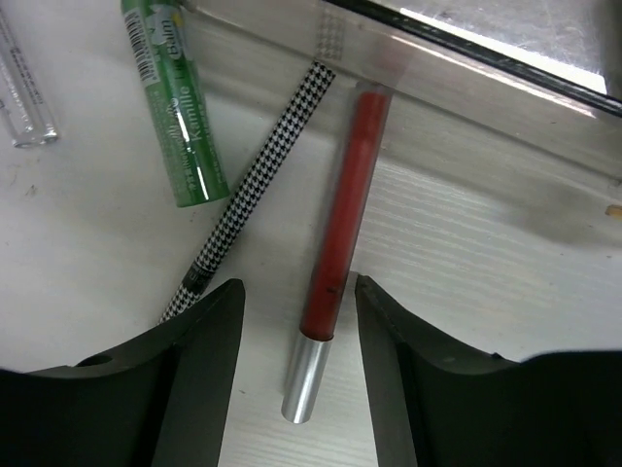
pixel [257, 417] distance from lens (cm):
16.9
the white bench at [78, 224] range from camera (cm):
14.9
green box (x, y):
Not in view
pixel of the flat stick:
Not in view
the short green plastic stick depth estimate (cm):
12.4
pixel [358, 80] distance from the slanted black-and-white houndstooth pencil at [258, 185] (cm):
5.1
